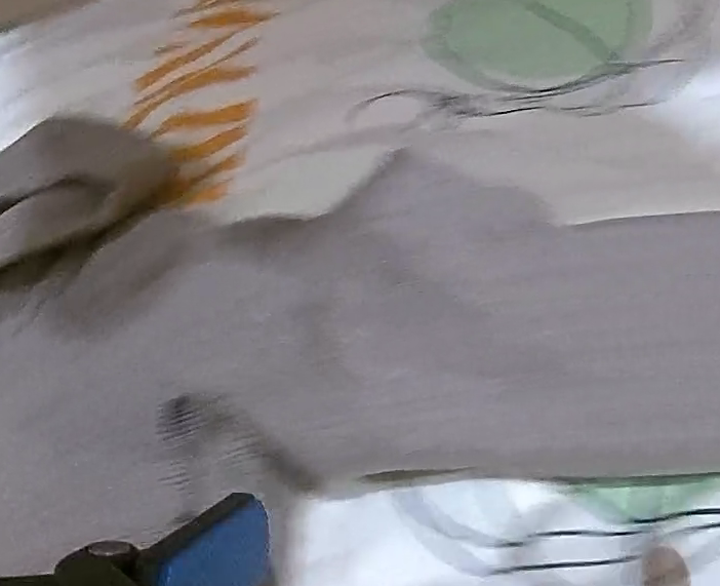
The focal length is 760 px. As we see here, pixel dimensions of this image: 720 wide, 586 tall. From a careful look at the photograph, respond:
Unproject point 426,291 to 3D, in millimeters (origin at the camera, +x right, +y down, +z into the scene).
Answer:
(21, 0, 247)

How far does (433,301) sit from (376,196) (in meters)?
0.06

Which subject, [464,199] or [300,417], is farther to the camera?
[464,199]

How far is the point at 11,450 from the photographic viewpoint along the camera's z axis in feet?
0.91

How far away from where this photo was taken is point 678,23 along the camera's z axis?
1.215 ft

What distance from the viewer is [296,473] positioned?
0.733ft

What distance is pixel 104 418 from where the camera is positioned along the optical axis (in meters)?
0.28

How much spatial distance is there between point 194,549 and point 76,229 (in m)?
0.27

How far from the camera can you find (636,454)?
19.2cm

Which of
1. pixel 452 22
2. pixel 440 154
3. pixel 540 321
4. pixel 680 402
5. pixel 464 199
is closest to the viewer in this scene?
pixel 680 402

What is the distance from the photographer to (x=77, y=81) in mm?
577

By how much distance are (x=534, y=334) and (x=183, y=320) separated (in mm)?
145

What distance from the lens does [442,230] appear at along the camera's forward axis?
0.867ft

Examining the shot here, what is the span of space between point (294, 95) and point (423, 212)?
0.20 m

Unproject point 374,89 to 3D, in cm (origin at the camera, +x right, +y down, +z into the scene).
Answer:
(0.6, -11.3, 41.6)

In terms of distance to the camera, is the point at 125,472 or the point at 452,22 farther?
the point at 452,22

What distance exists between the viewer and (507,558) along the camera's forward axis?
0.18 metres

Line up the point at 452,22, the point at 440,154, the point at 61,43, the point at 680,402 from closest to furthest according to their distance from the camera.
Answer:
the point at 680,402
the point at 440,154
the point at 452,22
the point at 61,43

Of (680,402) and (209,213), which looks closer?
(680,402)

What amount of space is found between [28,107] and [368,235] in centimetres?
43.7

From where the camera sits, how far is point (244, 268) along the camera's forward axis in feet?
1.03

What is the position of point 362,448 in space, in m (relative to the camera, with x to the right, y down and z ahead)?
(0.000, 0.044, 0.213)

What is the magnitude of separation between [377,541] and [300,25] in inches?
15.70
